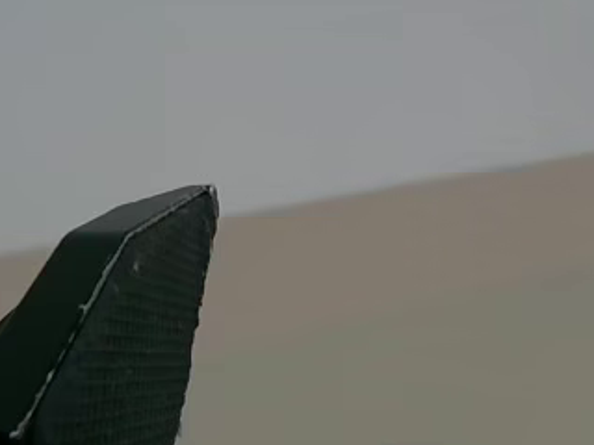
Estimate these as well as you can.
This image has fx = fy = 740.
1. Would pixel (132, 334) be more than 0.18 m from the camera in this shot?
nope
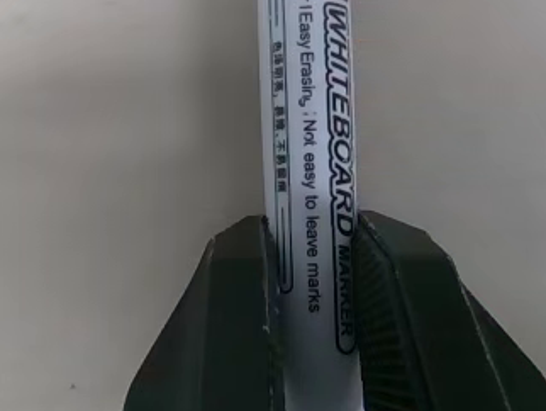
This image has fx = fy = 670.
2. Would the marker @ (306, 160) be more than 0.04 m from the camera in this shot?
yep
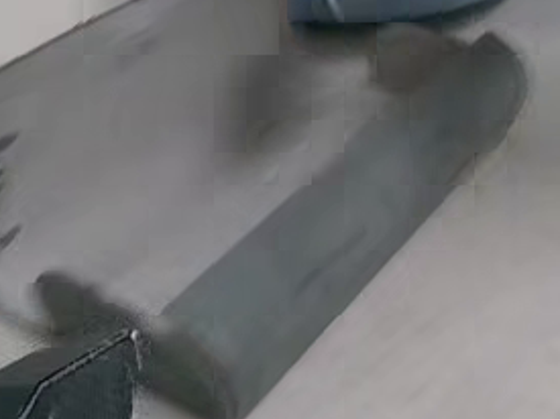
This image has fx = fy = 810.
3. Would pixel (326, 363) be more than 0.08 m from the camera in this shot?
yep
